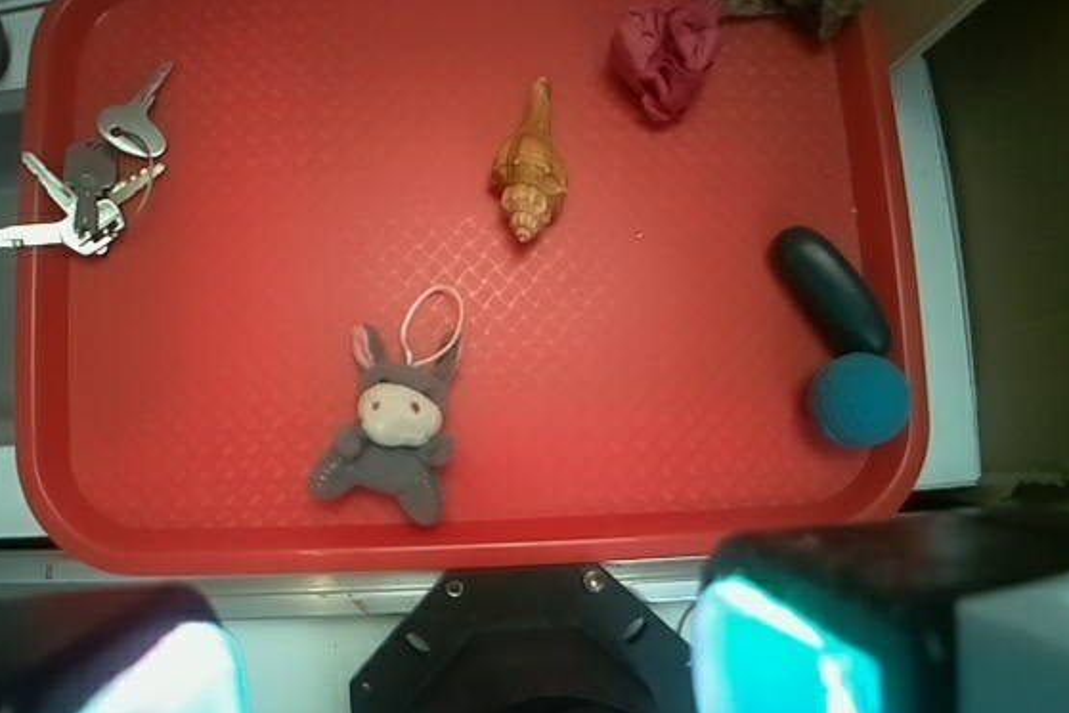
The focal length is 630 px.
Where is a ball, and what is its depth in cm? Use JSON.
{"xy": [855, 400], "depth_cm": 25.9}
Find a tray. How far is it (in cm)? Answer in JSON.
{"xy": [48, 434], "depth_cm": 27.0}
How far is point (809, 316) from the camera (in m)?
0.29
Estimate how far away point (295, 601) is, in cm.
27.9
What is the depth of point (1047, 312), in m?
0.26
